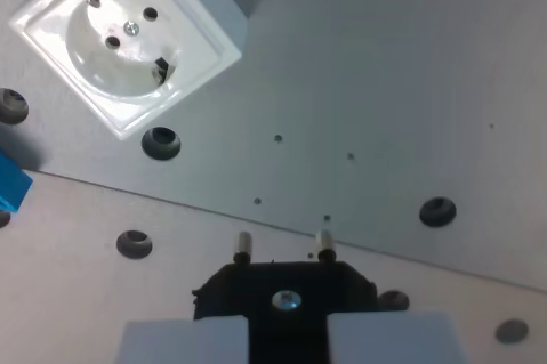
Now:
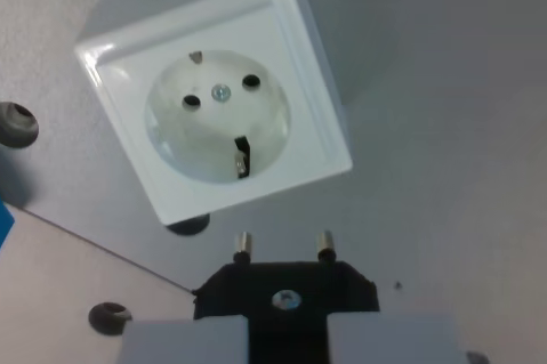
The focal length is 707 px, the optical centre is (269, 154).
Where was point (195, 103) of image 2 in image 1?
[116, 42]
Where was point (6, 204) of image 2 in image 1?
[23, 170]
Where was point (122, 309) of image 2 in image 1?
[143, 237]
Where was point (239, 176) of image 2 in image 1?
[158, 85]
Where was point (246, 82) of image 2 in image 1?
[146, 15]
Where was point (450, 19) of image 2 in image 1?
out of view
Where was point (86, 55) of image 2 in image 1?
[17, 24]
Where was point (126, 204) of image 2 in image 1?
[112, 147]
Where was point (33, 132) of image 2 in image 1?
[26, 109]
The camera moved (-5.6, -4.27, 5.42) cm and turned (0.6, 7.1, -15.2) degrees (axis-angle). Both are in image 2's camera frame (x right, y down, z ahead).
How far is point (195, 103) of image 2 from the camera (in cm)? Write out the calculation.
Match in image 1: (116, 42)
Lens distortion: small
Without the rotation = (116, 42) rotated by (-0.6, -7.1, 15.2) degrees = (58, -3)
Parallax in x = 58 - 195 = -137 px
Pixels from centre = 58 - 269 = -211 px
Depth = (focal length × move right - pixels from centre × move ahead) / parallax = (707 × (-5.6) - (-211) × 5.42) / (-137) = (-3959.2 - (-1143.62)) / (-137) = -2815.58 / (-137) = 20.6 cm
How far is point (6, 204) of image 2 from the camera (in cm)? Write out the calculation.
Match in image 1: (23, 170)
Lens distortion: small
Without the rotation = (23, 170) rotated by (-0.6, -7.1, 15.2) degrees = (-75, 98)
Parallax in y = 98 - 204 = -106 px
Pixels from centre = 98 - 154 = -56 px
Depth = (focal length × move down - pixels from centre × move ahead) / parallax = (707 × (-4.27) - (-56) × 5.42) / (-106) = (-3018.89 - (-303.52)) / (-106) = -2715.37 / (-106) = 25.6 cm
